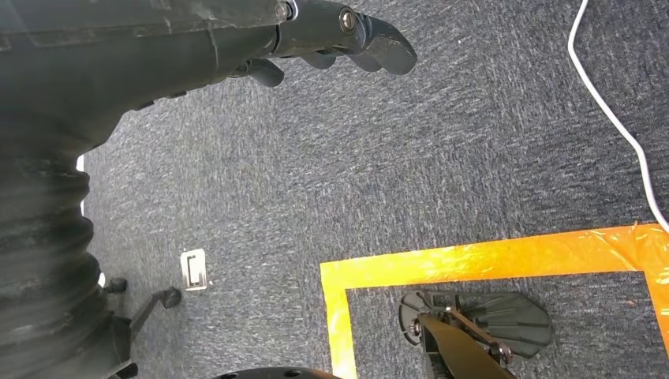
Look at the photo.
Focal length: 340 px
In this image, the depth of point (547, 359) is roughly 519 millimeters.
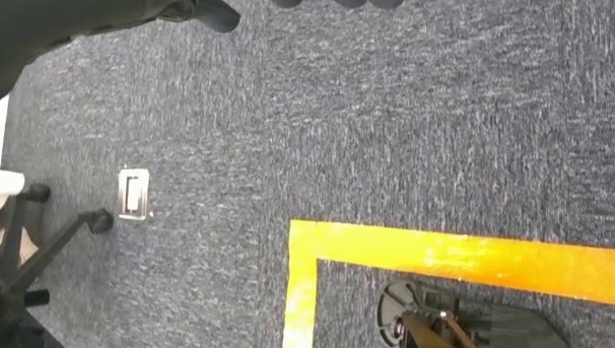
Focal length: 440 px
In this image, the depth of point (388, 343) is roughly 680 millimeters.
